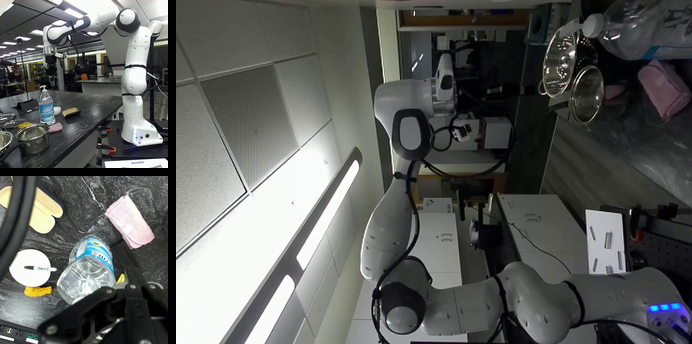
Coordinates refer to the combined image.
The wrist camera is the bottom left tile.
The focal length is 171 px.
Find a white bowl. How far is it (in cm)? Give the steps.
Pixel: (29, 279)
Edge pixels: (19, 282), (43, 253)
Span in the image = √((43 − 19)² + (282 − 253)²) = 38 px
True span ≈ 11.5 cm
Distance from the camera = focal length × true span ÷ span in the image = 171 × 11.5 ÷ 38 = 51.8 cm
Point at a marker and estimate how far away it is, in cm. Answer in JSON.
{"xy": [40, 268], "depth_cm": 49.8}
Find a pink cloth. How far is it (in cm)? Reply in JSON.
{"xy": [130, 222], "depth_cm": 47.4}
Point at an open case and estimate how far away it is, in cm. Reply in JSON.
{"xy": [43, 216], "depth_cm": 47.3}
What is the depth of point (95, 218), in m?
0.491
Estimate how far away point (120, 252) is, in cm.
50.3
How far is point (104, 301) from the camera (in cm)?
11.0
